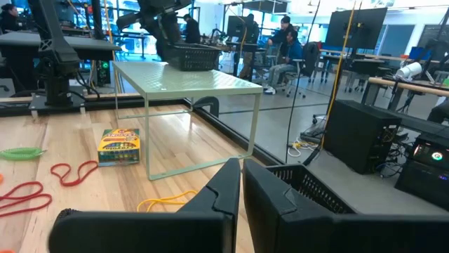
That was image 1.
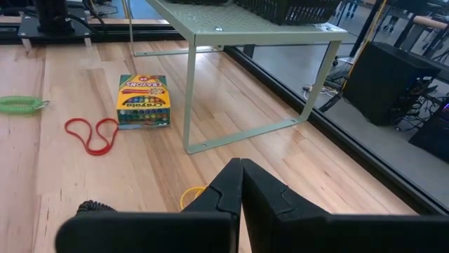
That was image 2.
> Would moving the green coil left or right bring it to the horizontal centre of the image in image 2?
right
